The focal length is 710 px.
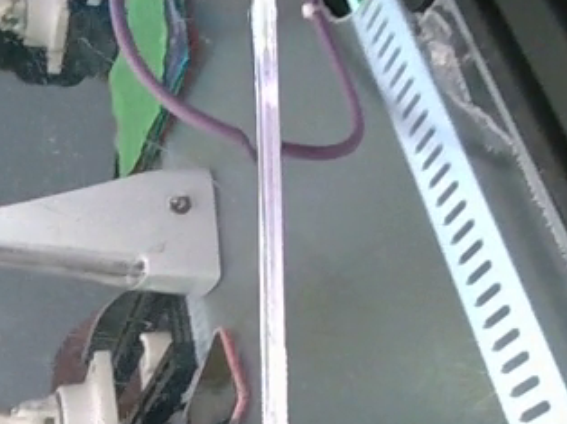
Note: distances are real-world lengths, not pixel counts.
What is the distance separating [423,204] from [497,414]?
0.361 feet

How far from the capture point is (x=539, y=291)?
11.45 inches

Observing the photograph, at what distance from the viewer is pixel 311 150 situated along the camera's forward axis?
1.545 feet

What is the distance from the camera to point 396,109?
386mm

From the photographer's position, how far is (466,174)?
332 mm

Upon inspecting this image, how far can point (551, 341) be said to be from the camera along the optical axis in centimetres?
28.3

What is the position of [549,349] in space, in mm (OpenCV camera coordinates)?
(108, 56, 283)

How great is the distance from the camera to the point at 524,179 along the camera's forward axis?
300 mm

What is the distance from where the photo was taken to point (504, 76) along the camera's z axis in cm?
31.2

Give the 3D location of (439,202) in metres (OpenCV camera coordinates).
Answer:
(0.077, -0.004, 0.349)

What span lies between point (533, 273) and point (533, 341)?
2.8 centimetres

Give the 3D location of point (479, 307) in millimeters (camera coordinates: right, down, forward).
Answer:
(89, 44, 321)

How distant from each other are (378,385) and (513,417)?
10.7 cm

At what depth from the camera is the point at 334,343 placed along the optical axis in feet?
1.447

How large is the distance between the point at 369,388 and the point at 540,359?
0.447 ft

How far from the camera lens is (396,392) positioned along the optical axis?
0.380 meters
